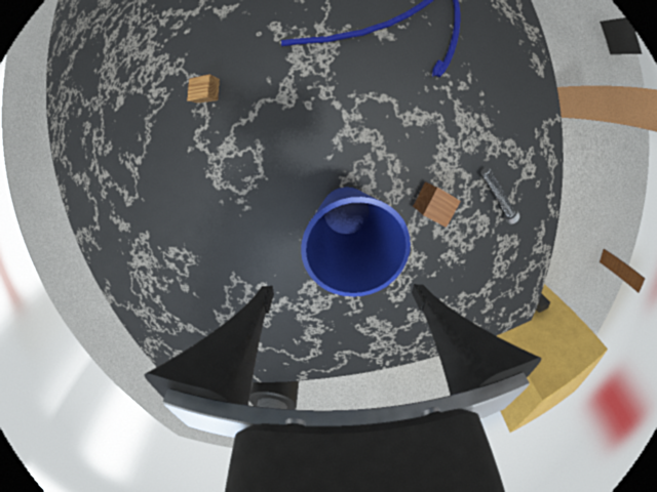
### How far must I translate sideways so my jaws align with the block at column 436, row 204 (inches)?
For the block at column 436, row 204: 3.5 in to the right.

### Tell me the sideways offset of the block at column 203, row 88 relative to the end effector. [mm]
113 mm to the left, approximately.

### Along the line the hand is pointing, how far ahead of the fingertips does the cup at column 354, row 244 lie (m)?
About 0.095 m, forward only.

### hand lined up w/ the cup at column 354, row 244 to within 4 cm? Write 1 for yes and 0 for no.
1

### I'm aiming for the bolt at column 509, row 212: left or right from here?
Right for the bolt at column 509, row 212.

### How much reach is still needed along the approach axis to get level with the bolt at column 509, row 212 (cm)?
Roughly 10.5 cm.

